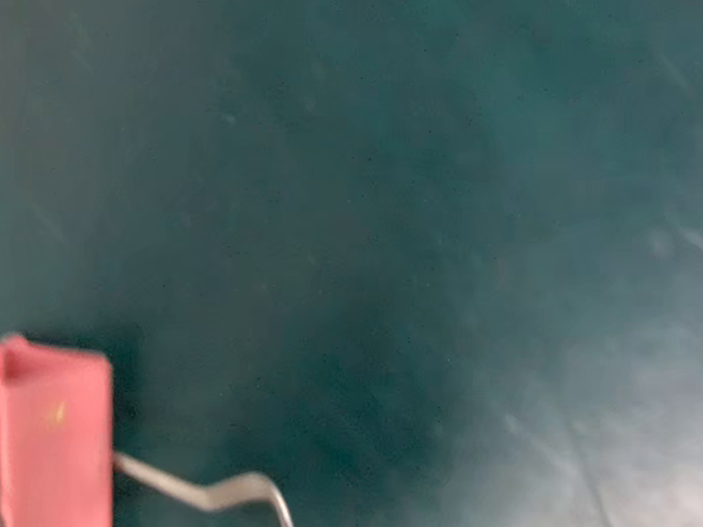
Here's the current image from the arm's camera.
What's the distance to pixel 588,276 from the camera position? A rough figure will do.

112 mm

What's the distance to pixel 663,248 from the camera position? A rough figure will do.

112 mm

What's the distance to pixel 449,69 from the camera position? A rough figure will do.

110 mm

What's the distance to pixel 458,91 from the camera position? A rough figure will do.

111 mm

